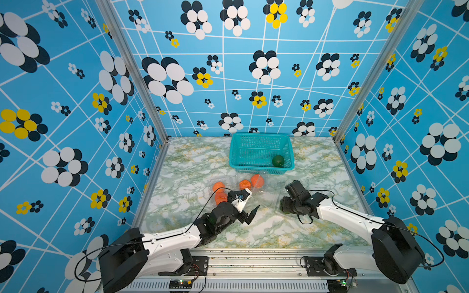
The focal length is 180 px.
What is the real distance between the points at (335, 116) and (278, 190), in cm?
60.3
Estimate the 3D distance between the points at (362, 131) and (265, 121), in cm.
55.5
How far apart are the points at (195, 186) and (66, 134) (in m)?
0.576
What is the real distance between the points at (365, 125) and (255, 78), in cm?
65.7
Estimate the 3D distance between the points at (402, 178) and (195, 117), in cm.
110.3
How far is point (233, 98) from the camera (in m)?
1.041
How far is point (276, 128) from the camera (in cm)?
122.1
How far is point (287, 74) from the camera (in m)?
0.934
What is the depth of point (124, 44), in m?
0.794
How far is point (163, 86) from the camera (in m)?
0.974
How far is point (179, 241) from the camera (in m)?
0.523
